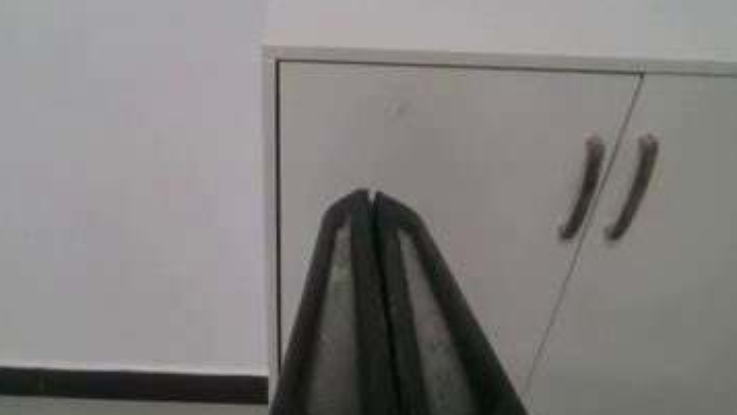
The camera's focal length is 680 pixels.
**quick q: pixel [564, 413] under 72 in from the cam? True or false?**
True.

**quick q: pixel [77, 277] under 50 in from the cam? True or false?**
True.

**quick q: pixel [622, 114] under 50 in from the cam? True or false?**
True.

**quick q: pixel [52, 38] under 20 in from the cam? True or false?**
False.

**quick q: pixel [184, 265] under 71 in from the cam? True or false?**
True.

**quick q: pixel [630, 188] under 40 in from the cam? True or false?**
True.

